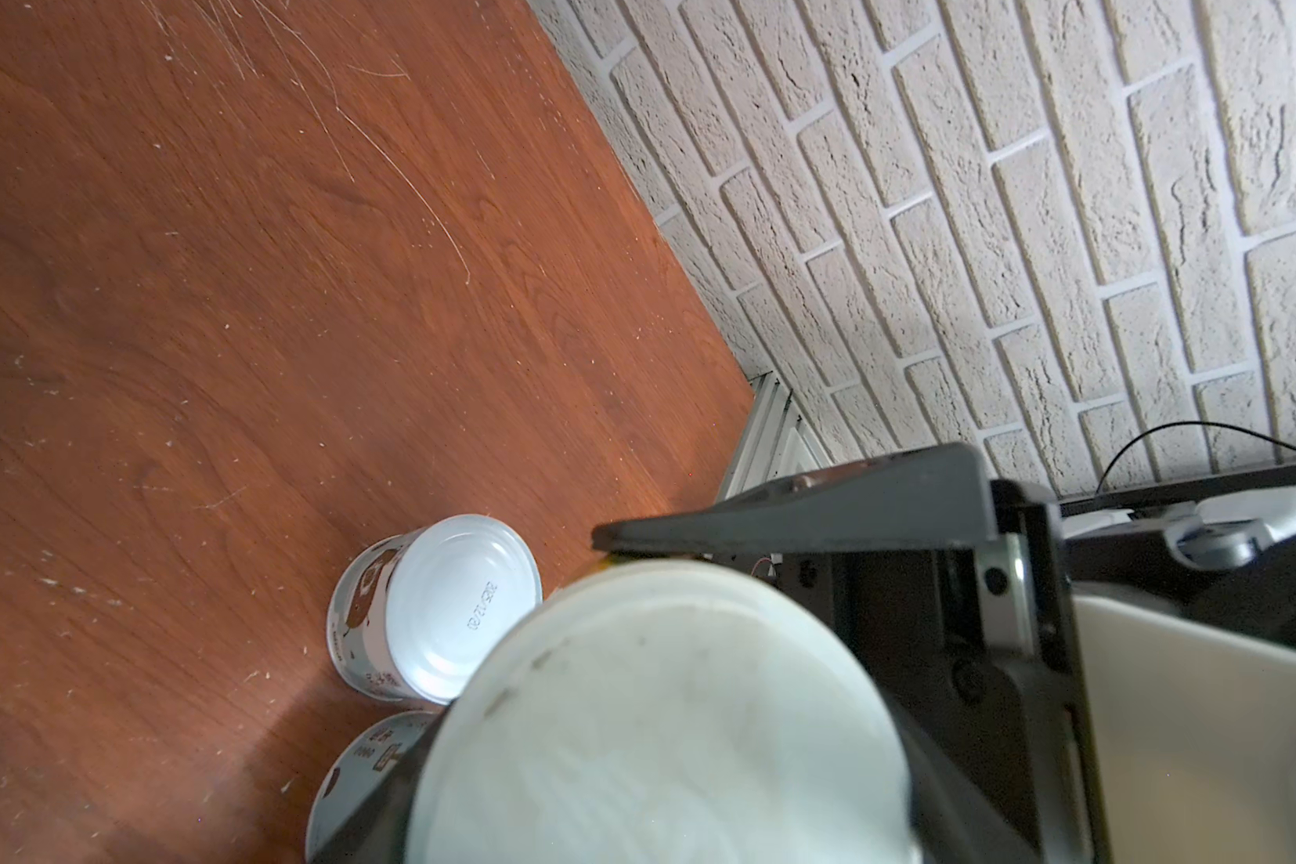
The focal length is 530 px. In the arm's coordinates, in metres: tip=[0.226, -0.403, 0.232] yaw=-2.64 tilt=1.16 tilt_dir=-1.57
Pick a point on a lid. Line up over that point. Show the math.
Lid: at (466, 581)
Spot straight below the gripper: (276, 711)
Gap right in the picture: about 0.043 m
Gap up in the picture: about 0.048 m
Picture right, in the arm's axes = (cos(yaw), sin(yaw)) = (cos(-2.64), sin(-2.64)) = (-0.877, -0.481)
Picture up, in the arm's axes = (-sin(yaw), cos(yaw)) = (0.481, -0.877)
Move = gap right * picture right + gap up * picture up = 0.043 * (-0.877, -0.481) + 0.048 * (0.481, -0.877) = (-0.015, -0.063) m
Goal = tip + move = (0.226, -0.403) + (-0.015, -0.063) = (0.211, -0.466) m
Distance to move = sqrt((-0.015)^2 + (-0.063)^2) = 0.065 m
Lined up before the move (within 0.02 m)? 0.065 >= 0.02, so no
